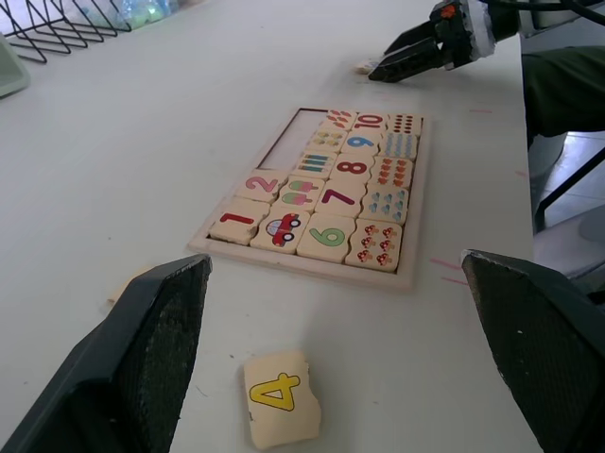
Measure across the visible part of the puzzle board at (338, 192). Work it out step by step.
Real size ≈ 12.6 cm
Endpoints: (241, 178), (422, 205)
Size in pixels = √((422 - 241)² + (205 - 178)²) = 183 px
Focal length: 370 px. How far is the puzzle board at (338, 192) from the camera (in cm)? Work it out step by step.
Distance from the camera = focal length × real size / size in pixels = 370 × 12.6 / 183 = 25.5 cm
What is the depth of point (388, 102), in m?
0.360
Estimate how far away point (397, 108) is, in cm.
35.0
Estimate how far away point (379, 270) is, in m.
0.203
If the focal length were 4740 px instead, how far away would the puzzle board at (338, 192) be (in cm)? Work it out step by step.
Distance from the camera = focal length × real size / size in pixels = 4740 × 12.6 / 183 = 326.4 cm
